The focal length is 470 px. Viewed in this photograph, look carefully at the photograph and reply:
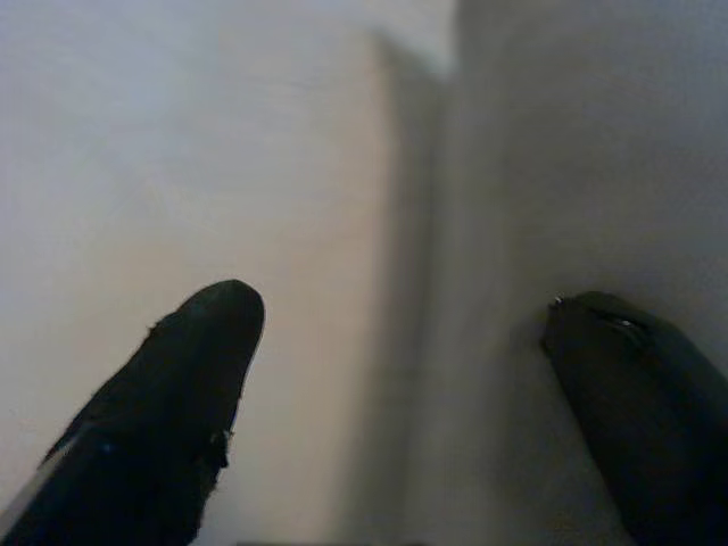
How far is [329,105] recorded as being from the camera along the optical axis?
282 millimetres

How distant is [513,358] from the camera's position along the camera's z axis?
0.102 m

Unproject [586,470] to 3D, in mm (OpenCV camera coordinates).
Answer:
(43, 39, 91)

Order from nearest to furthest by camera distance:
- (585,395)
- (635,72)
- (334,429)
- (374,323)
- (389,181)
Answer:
(585,395) < (635,72) < (334,429) < (374,323) < (389,181)

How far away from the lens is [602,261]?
0.099 meters

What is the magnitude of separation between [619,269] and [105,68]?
10.36 inches

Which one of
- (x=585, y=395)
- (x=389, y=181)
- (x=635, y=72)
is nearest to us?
(x=585, y=395)

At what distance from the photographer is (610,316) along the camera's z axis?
0.080 meters

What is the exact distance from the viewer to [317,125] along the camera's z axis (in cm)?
27.0

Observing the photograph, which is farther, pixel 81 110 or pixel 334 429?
pixel 81 110

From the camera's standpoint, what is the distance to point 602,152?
0.356ft

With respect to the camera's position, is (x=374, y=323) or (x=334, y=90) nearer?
(x=374, y=323)

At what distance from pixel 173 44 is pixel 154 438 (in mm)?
271

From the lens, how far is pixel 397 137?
0.938ft

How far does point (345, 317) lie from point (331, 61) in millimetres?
185

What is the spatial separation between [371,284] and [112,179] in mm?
130

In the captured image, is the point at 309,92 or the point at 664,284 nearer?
the point at 664,284

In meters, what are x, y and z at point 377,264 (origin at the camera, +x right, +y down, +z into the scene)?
(0.004, -0.006, 0.233)

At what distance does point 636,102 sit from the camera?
0.350 ft

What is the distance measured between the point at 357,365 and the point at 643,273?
132 millimetres

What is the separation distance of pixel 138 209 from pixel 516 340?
0.177m

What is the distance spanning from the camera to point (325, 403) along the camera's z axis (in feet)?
0.625

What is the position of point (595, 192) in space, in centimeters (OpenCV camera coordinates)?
(5.2, -1.9, 10.6)
